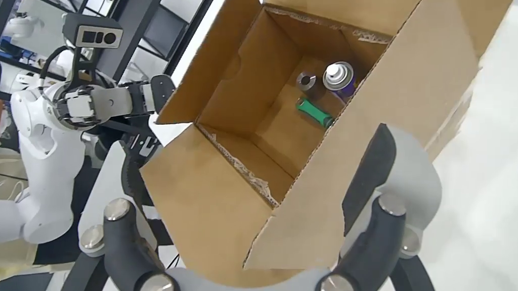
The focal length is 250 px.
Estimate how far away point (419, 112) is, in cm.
18.9
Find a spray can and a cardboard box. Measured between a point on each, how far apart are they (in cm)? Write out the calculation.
Spray can: at (339, 80), depth ~ 34.0 cm
Cardboard box: at (247, 191), depth ~ 31.1 cm
Offset across the image ~ 19.3 cm
Depth offset = 34.0 - 31.1 = 2.9 cm
Distance = sqrt(offset across the image**2 + depth offset**2) = sqrt(19.3**2 + 2.9**2) = 19.5 cm
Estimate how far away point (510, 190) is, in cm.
28.1
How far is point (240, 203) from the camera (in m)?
0.304
